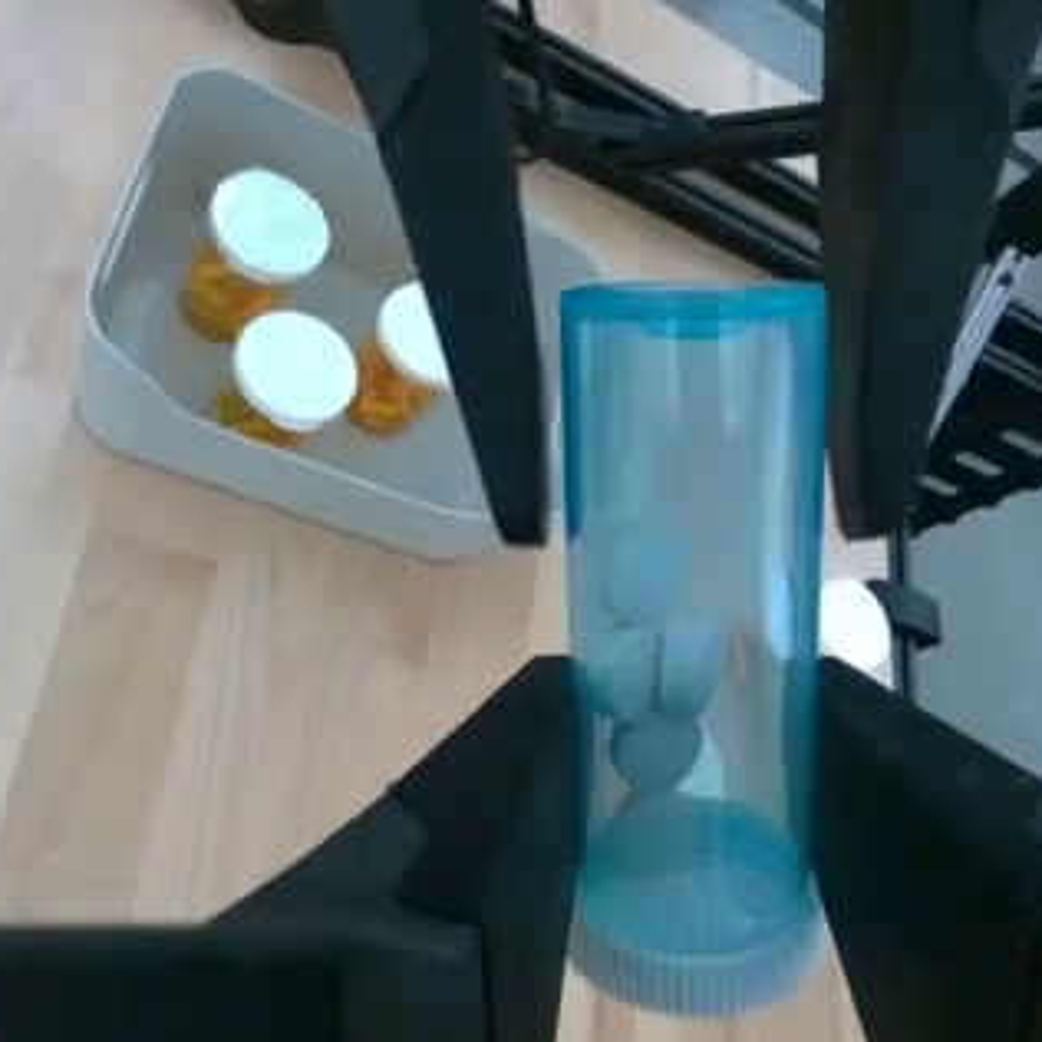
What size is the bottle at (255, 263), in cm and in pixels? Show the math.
Physical size ~ 7.2 cm
Endpoints: (230, 342), (285, 176)
Apparent size = sqrt((285 - 230)**2 + (342 - 176)**2) = 175 px
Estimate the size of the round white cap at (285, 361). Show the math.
Physical size ~ 4.3 cm
Endpoints: (246, 332), (343, 406)
Apparent size = sqrt((343 - 246)**2 + (406 - 332)**2) = 122 px
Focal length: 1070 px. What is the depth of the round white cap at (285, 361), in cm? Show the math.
Depth = focal length * physical size / apparent size = 1070 * 4.3 / 122 = 37.7 cm
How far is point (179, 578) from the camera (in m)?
0.410
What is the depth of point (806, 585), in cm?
9.5
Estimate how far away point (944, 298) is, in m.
0.096
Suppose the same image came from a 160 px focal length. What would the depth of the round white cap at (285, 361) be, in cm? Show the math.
Depth = focal length * physical size / apparent size = 160 * 4.3 / 122 = 5.6 cm
